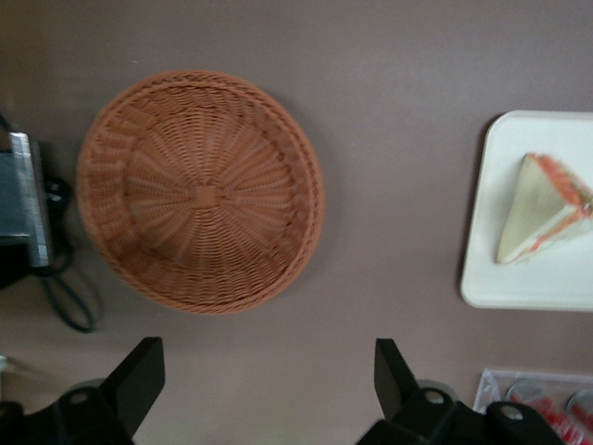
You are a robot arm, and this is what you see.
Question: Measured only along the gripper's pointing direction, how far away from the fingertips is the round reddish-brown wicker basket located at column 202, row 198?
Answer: 12.5 in

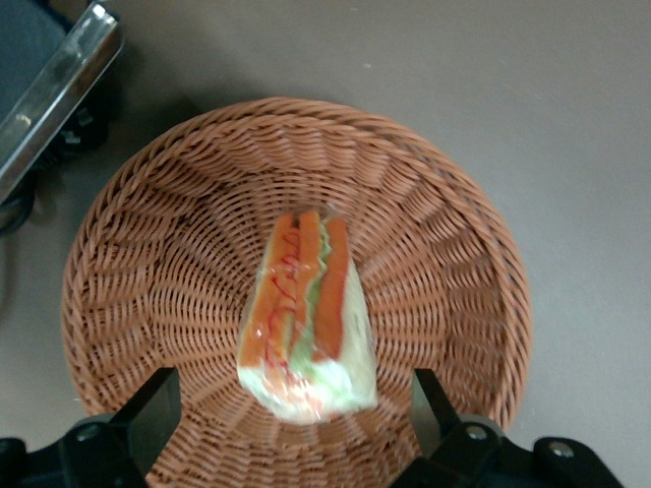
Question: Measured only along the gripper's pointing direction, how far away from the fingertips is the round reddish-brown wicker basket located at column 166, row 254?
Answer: 5.0 in

